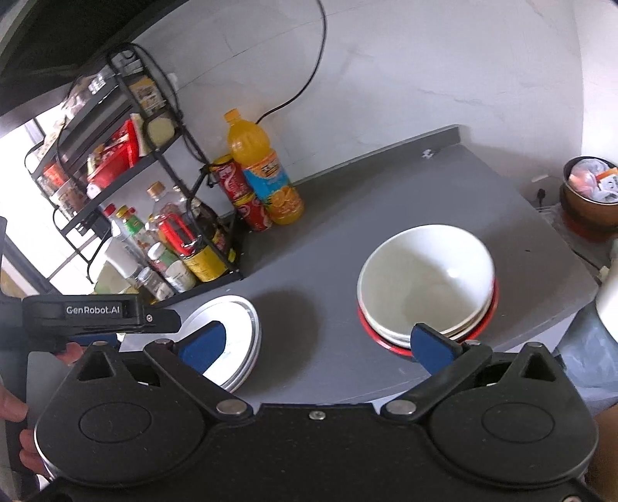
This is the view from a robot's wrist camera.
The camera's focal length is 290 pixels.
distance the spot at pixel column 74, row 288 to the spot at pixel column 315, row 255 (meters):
1.06
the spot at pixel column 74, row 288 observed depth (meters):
0.86
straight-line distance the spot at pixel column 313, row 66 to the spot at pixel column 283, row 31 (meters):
0.10
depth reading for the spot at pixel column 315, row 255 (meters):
0.56
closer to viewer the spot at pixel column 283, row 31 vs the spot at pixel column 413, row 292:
spot at pixel column 413, row 292
